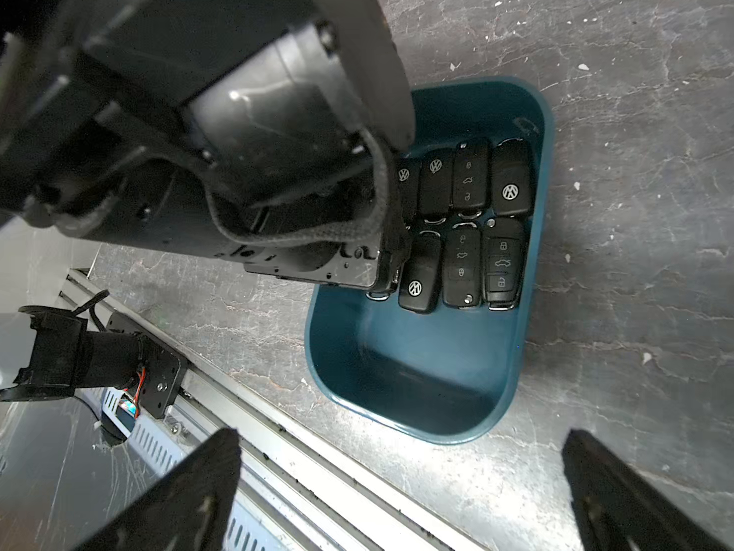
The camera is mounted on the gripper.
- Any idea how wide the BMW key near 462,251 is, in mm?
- I'd say 31 mm.
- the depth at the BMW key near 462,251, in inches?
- It's about 10.9 in away.
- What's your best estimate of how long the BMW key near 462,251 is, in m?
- It's 0.065 m long.
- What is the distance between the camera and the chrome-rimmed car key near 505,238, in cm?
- Roughly 26.1 cm from the viewpoint.
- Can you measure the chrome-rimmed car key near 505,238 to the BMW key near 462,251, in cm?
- Just about 3.6 cm.
